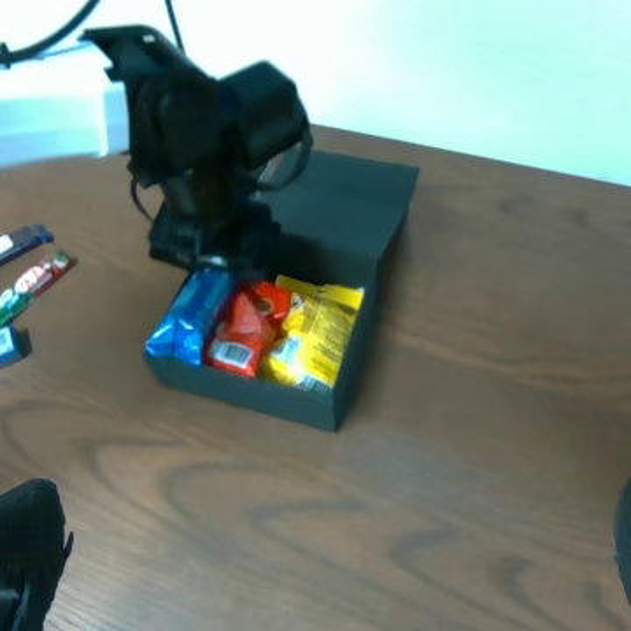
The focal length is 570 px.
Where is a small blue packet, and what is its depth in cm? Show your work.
Position in the image: (179, 339)
Edges: (172, 305), (213, 323)
Apparent size = sqrt((213 - 172)^2 + (323 - 305)^2) = 45 px
Physical size ≈ 4.7 cm
Distance from the camera = focal length * physical size / apparent size = 570 * 4.7 / 45 = 59.5 cm
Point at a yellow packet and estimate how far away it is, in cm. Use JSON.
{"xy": [307, 353], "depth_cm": 59.1}
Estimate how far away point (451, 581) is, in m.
0.507
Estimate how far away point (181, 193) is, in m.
0.430
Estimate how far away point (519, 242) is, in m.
0.732
